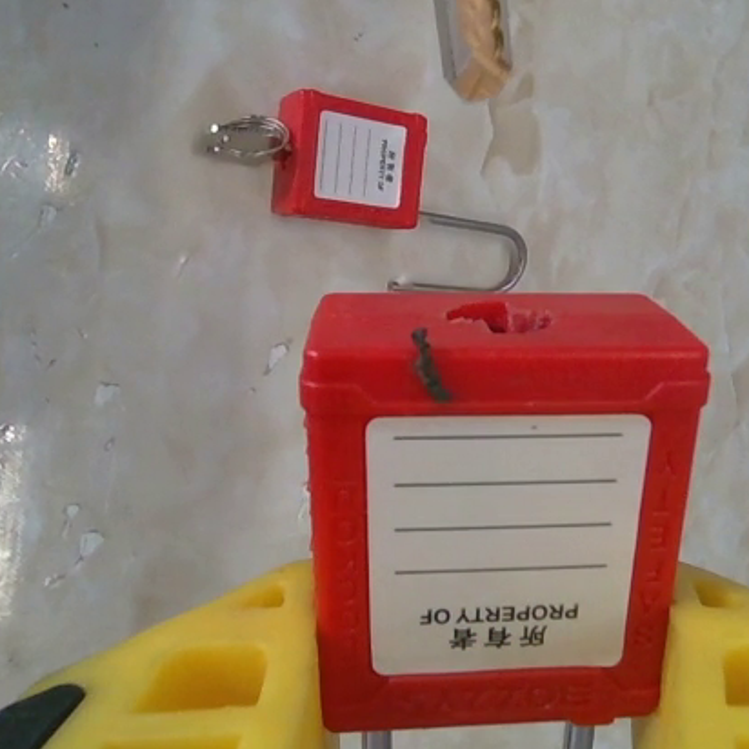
Does the red padlock measure less than 3 in from side to side?
Answer:
yes
What's the range from the camera to the red padlock?
Answer:
I'd estimate 2.7 in.
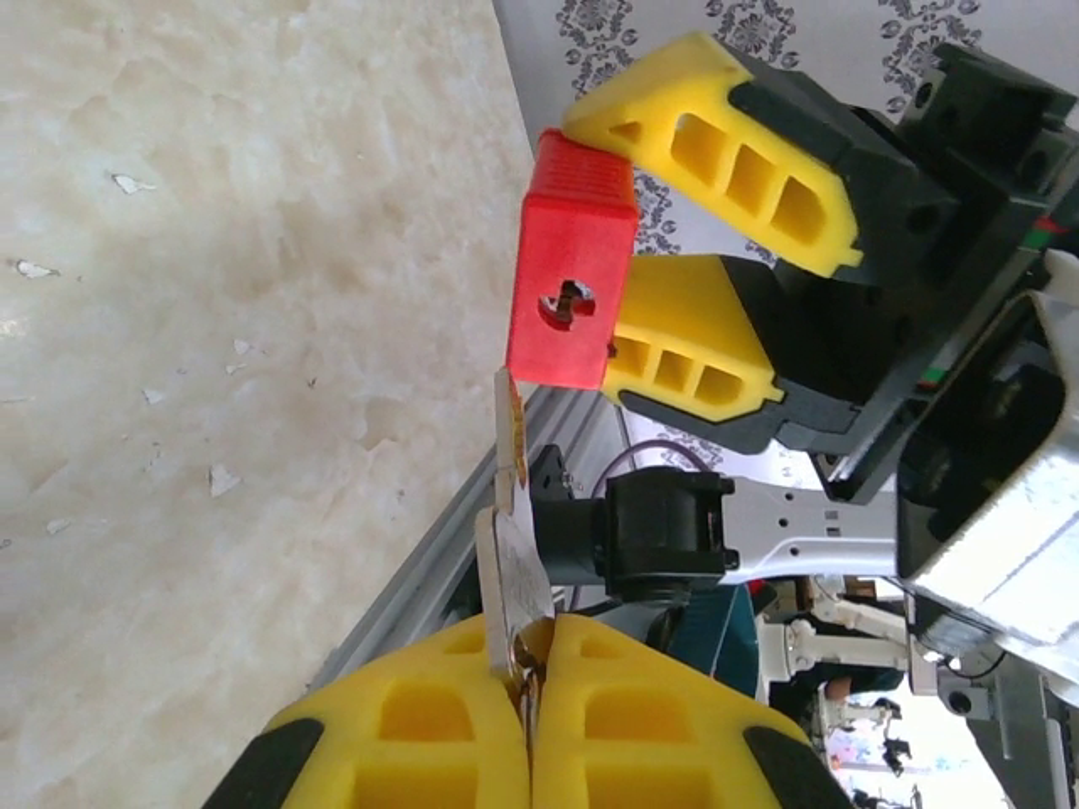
Does the padlock measure less than 1.4 in from side to side?
Answer:
yes
What's the range from the camera to the silver key?
Answer:
I'd estimate 3.4 in.
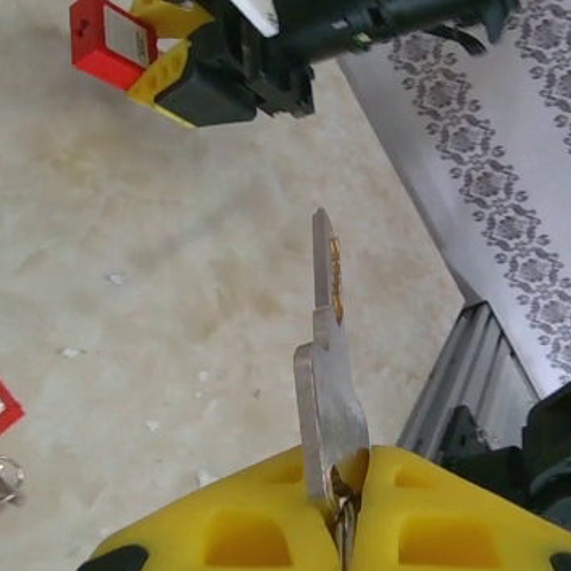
What's the range from the camera to the red plastic padlock?
Answer:
I'd estimate 12.8 in.
